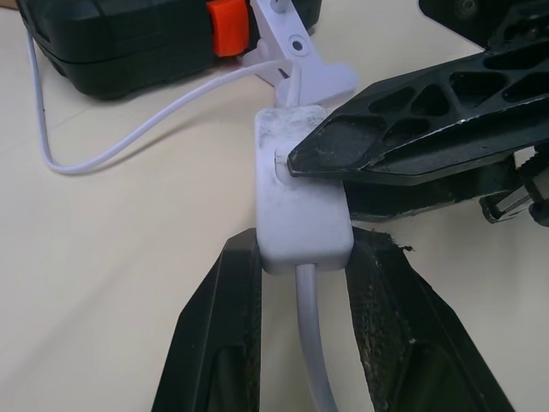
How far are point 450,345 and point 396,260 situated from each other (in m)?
0.019

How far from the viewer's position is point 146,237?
0.181 metres

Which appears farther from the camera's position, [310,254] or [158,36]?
[158,36]

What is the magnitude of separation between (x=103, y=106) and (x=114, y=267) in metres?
0.151

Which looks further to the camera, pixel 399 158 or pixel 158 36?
pixel 158 36

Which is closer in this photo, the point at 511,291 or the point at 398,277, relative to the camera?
the point at 398,277

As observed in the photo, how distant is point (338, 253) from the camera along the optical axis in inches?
3.26

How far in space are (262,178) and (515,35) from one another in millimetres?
87

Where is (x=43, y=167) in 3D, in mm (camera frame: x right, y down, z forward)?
(-148, -25, 215)

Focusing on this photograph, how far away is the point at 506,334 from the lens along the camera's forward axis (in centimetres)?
14.8

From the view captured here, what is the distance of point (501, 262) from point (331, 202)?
0.137 metres

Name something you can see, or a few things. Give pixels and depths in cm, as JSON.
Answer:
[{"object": "small white oblong switch", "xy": [299, 193], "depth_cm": 8.6}]

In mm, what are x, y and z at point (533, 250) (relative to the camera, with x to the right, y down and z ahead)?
(136, 23, 175)

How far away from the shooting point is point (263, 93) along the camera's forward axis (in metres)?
0.271

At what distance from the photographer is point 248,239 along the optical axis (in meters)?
0.088

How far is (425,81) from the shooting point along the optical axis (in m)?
0.079

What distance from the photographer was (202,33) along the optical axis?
25.6 centimetres

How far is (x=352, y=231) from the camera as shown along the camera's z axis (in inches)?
3.29
